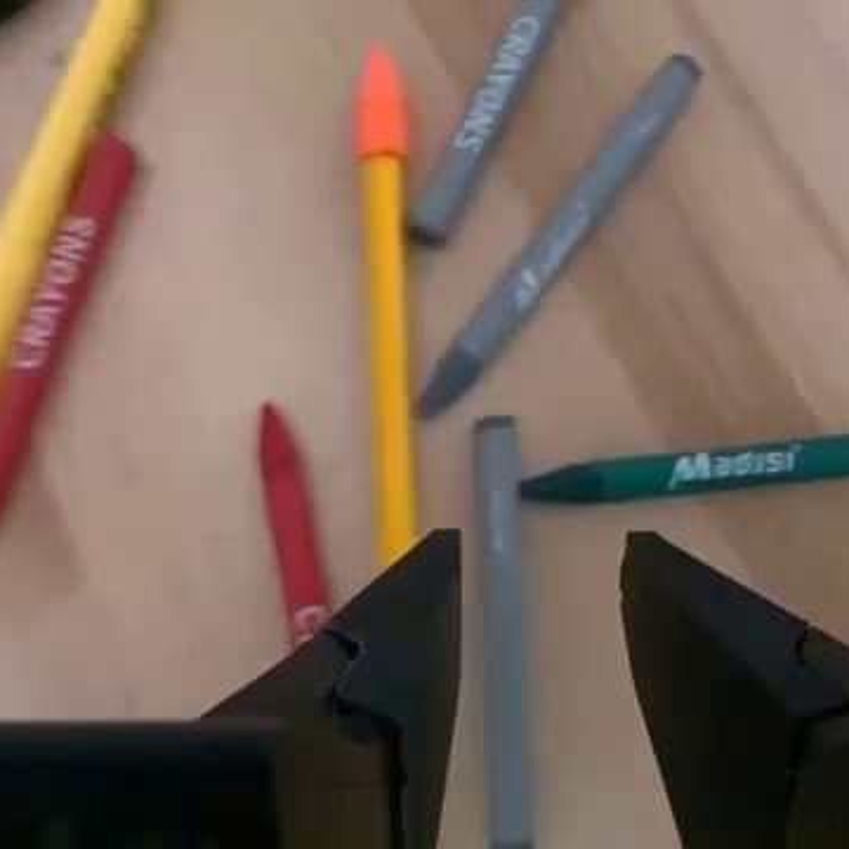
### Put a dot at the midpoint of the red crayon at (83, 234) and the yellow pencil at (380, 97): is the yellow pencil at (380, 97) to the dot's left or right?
right

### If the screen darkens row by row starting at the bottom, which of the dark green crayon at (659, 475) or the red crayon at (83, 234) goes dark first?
the dark green crayon

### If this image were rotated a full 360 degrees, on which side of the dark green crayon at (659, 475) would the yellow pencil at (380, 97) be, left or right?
left

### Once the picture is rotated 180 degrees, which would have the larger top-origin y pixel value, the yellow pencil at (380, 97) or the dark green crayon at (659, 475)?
the yellow pencil

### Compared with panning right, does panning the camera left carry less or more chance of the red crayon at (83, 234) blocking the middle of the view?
more

